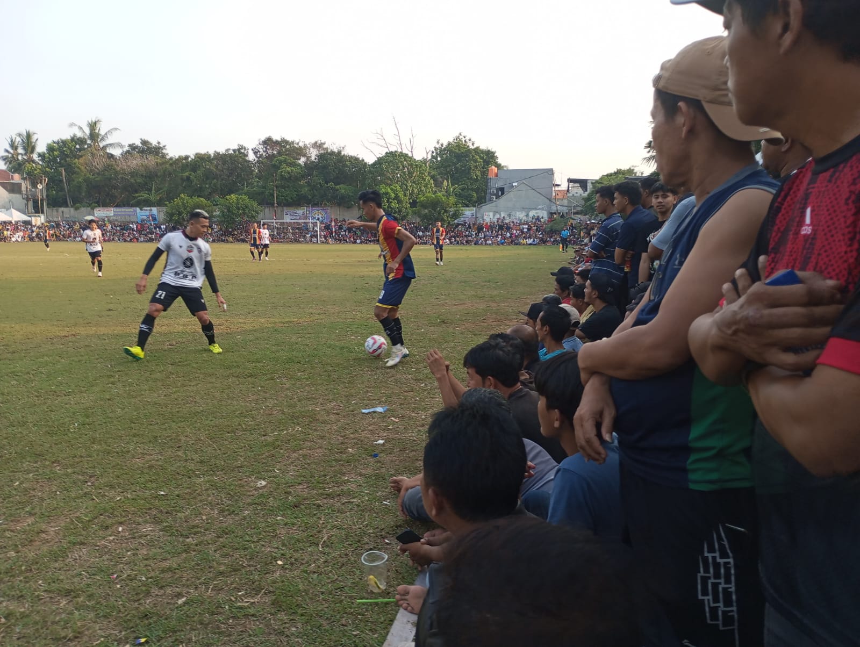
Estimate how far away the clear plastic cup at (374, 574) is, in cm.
302.0
